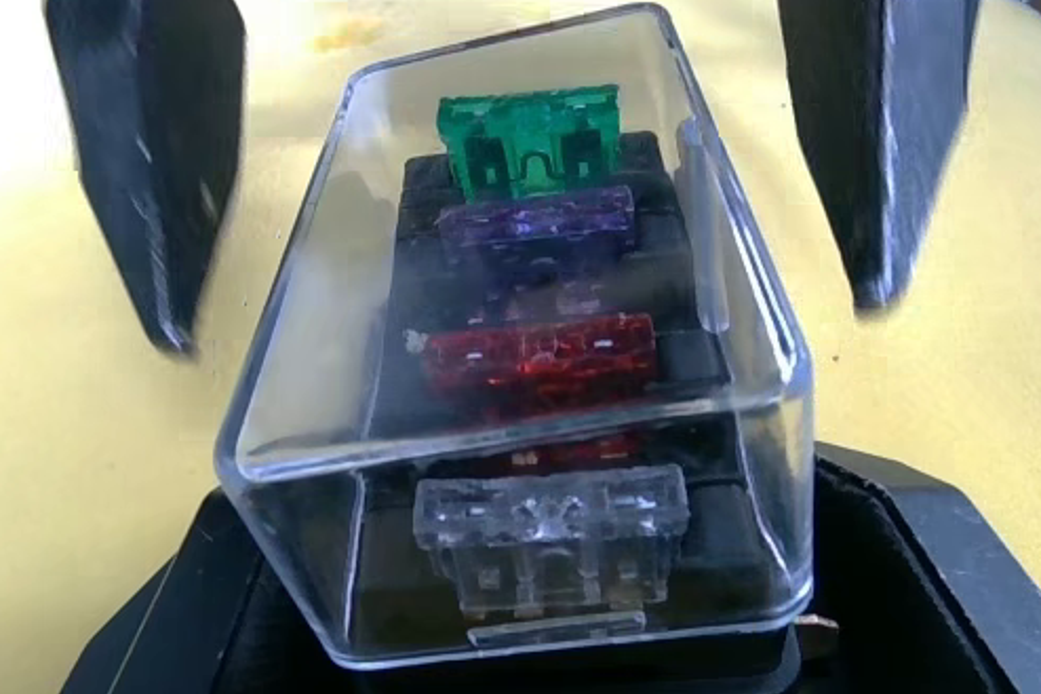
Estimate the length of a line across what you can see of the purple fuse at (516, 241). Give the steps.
True size ≈ 1.9 cm
Edge pixels: (444, 250), (632, 227)
Size in the image = √((632 − 444)² + (250 − 227)²) = 189 px
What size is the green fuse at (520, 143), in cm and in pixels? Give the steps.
True size ≈ 1.8 cm
Edge pixels: (447, 150), (617, 136)
Size in the image = √((617 − 447)² + (150 − 136)²) = 171 px
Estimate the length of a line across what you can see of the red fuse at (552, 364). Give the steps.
True size ≈ 1.8 cm
Edge pixels: (427, 378), (654, 354)
Size in the image = √((654 − 427)² + (378 − 354)²) = 228 px
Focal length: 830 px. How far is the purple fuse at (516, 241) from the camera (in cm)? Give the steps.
Distance from the camera = focal length × true size / size in the image = 830 × 1.9 / 189 = 8.3 cm
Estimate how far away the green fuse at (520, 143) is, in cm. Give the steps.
Distance from the camera = focal length × true size / size in the image = 830 × 1.8 / 171 = 8.7 cm
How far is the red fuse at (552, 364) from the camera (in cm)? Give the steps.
Distance from the camera = focal length × true size / size in the image = 830 × 1.8 / 228 = 6.6 cm
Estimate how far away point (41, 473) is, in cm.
11.4
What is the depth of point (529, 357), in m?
0.07
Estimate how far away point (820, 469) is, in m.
0.08
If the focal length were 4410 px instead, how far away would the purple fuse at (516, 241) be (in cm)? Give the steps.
Distance from the camera = focal length × true size / size in the image = 4410 × 1.9 / 189 = 44.3 cm
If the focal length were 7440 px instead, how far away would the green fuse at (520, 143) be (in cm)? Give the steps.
Distance from the camera = focal length × true size / size in the image = 7440 × 1.8 / 171 = 78.3 cm
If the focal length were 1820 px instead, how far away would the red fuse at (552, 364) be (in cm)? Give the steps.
Distance from the camera = focal length × true size / size in the image = 1820 × 1.8 / 228 = 14.4 cm
